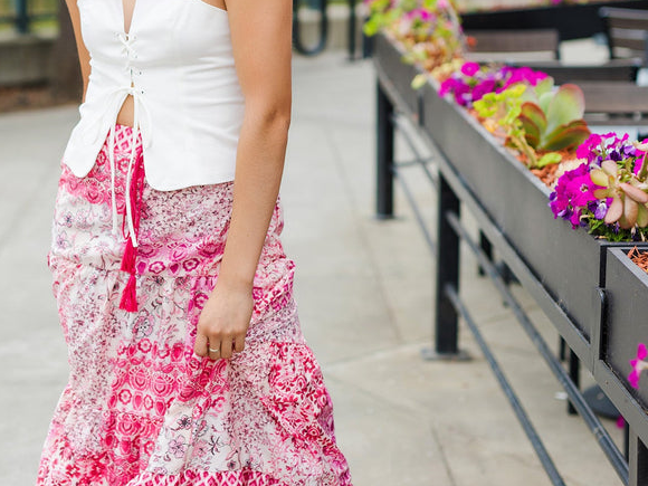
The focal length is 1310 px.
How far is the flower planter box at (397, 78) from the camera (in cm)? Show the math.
Endpoints: (376, 34), (418, 115)
True size ≈ 35.3 cm
Size in the image = sqrt((418 - 376)^2 + (115 - 34)^2) = 91 px
Distance from the camera = focal length * true size / size in the image = 1310 * 35.3 / 91 = 508.2 cm
